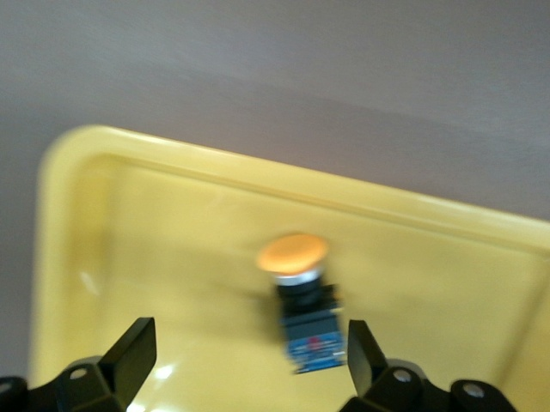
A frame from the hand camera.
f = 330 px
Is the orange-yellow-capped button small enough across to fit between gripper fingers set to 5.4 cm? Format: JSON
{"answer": true}

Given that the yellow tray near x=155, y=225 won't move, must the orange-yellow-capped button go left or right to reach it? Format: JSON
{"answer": "left"}

